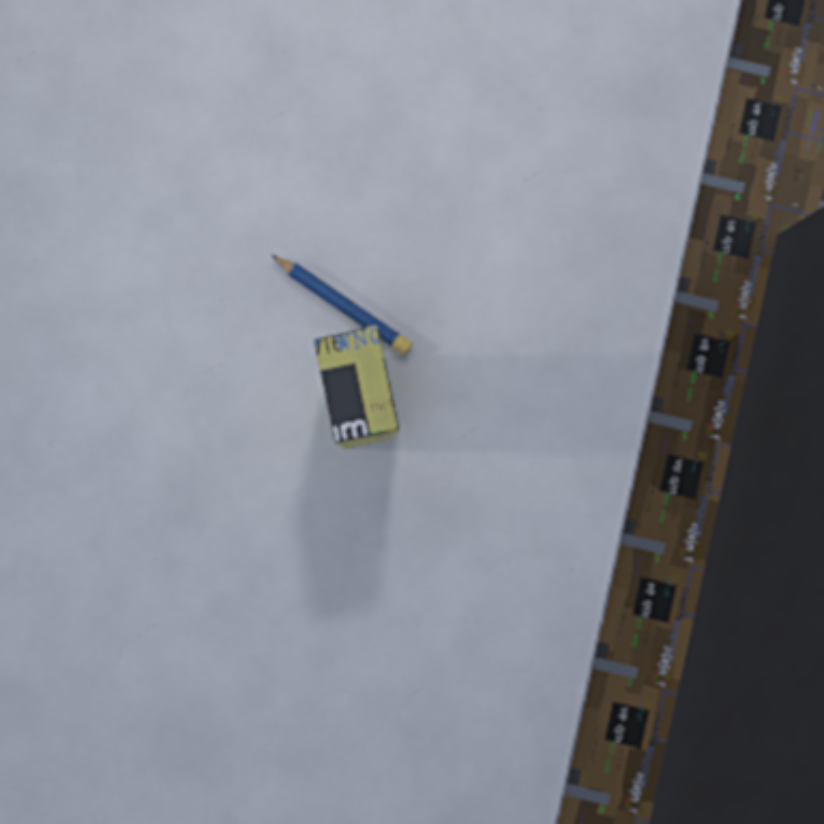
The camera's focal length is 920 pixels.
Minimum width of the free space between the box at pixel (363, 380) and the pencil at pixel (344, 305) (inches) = 0.3
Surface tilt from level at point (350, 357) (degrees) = 0
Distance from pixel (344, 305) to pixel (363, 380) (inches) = 4.5
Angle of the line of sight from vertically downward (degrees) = 4
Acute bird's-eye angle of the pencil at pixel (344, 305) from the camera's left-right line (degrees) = 35
